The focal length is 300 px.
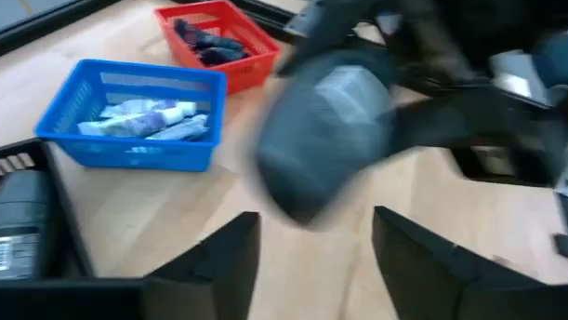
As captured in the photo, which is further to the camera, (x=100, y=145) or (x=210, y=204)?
(x=210, y=204)

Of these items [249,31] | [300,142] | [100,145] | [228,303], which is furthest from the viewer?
[249,31]

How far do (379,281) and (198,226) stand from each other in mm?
176

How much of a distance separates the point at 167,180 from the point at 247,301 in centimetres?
24.7

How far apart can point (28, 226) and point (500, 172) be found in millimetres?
310

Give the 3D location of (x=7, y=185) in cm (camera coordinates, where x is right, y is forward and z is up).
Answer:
(-21.4, 23.3, -2.0)

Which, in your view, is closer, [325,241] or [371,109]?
[371,109]

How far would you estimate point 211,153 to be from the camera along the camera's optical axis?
0.29 meters

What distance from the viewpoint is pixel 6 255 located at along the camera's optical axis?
7.96 inches

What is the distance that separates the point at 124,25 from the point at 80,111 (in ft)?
0.75

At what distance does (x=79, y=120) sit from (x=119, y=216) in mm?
111

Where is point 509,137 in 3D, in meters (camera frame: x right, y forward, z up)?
(0.096, 0.126, 0.010)

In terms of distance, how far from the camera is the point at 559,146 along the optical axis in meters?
0.13

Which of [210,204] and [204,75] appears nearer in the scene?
[210,204]

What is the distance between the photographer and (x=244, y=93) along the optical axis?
0.41m

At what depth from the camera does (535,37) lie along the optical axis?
0.13 m

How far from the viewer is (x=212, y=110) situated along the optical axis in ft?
1.14

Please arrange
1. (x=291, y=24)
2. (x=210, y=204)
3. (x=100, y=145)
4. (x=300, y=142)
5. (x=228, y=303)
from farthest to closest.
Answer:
(x=291, y=24)
(x=210, y=204)
(x=100, y=145)
(x=300, y=142)
(x=228, y=303)

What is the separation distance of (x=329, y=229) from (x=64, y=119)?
0.27 meters

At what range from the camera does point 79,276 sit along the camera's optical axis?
0.22 meters

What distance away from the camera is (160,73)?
334 millimetres

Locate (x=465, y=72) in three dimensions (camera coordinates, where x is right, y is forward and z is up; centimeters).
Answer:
(8.5, 13.9, 4.1)

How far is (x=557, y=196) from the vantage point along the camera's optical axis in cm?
38.2
